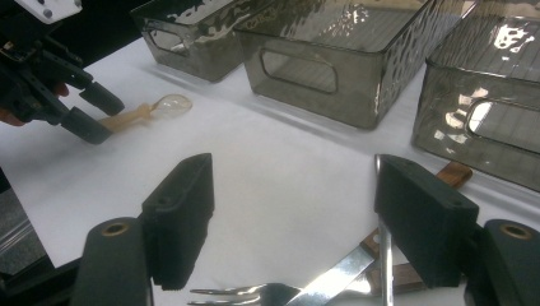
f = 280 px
Query: How far back from the lens is the spot at (133, 236)? Give it in cm. A rough figure will do. Leave out the unit.
Result: 6
Query: depth of the spot at (186, 135)
Give it in cm. A rough figure will do. Leave out the unit.
Result: 29
Query: what is distance of the spot at (510, 195) to the camera
Give it in cm. A rough figure will do. Leave out the unit.
Result: 18
